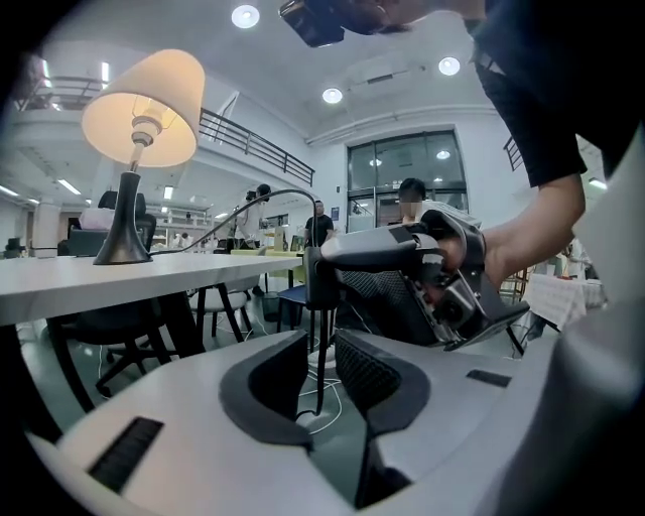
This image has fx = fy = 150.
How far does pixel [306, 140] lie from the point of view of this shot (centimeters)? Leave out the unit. 471
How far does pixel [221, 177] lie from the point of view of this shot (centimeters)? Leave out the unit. 285
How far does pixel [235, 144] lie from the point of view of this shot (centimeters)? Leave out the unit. 277
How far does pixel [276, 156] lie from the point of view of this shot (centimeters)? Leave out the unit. 379
